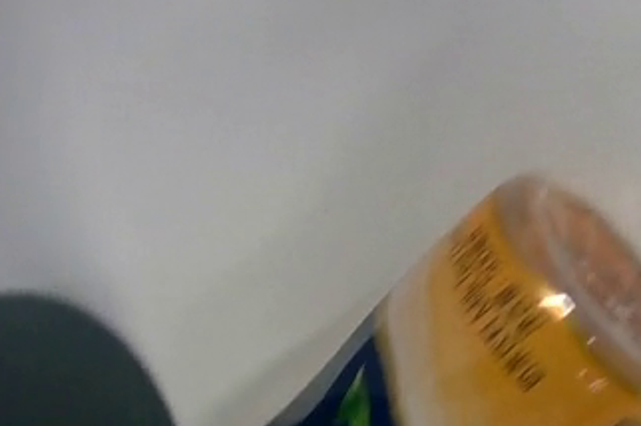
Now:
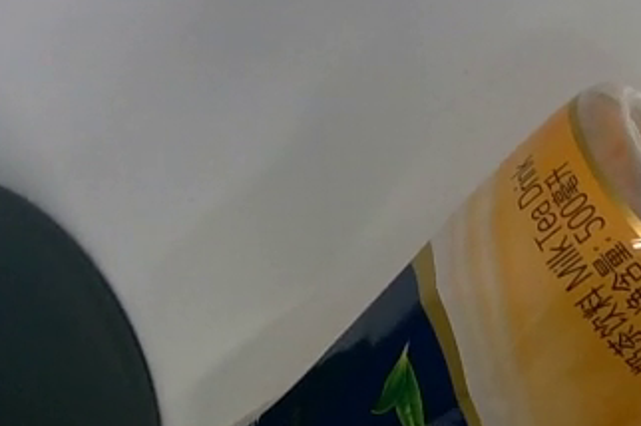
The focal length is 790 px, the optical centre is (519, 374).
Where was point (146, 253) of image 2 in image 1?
[201, 397]
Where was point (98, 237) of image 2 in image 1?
[163, 376]
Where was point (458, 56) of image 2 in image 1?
hidden
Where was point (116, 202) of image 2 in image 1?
[182, 351]
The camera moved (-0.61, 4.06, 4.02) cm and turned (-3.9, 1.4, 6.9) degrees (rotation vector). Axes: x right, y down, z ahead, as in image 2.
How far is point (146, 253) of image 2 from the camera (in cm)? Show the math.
In image 1: (201, 397)
Lens distortion: small
Without the rotation = (201, 397) rotated by (3.9, -1.4, -6.9) degrees = (181, 383)
Shift in y = 383 - 253 = 130 px
Pixels from centre = 383 - 374 = 9 px
Depth = (focal length × move down - pixels from centre × move ahead) / shift = (790 × 4.06 - 9 × 4.02) / 130 = (3207.4 - 36.18) / 130 = 3171.22 / 130 = 24.4 cm
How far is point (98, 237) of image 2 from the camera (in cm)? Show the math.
In image 1: (163, 376)
Lens distortion: small
Without the rotation = (163, 376) rotated by (3.9, -1.4, -6.9) degrees = (139, 366)
Shift in y = 366 - 237 = 129 px
Pixels from centre = 366 - 374 = -8 px
Depth = (focal length × move down - pixels from centre × move ahead) / shift = (790 × 4.06 - (-8) × 4.02) / 129 = (3207.4 - (-32.16)) / 129 = 3239.56 / 129 = 25.1 cm
